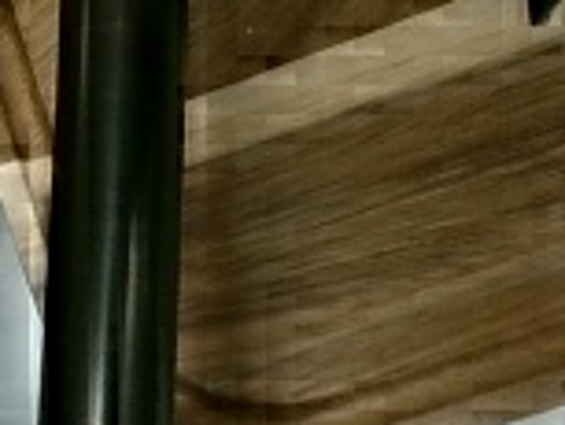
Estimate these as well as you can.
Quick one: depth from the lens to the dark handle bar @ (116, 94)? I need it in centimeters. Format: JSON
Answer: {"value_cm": 18.5}
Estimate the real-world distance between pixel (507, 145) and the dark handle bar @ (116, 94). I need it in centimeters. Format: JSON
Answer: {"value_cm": 9.7}
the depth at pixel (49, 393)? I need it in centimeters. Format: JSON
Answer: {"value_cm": 18.2}
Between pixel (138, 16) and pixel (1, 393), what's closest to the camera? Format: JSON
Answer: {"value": "pixel (138, 16)"}
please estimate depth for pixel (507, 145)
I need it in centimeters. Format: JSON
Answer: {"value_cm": 24.5}
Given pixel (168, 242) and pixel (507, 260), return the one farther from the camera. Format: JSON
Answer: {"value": "pixel (507, 260)"}
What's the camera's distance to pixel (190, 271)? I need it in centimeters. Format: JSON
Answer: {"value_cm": 25.2}
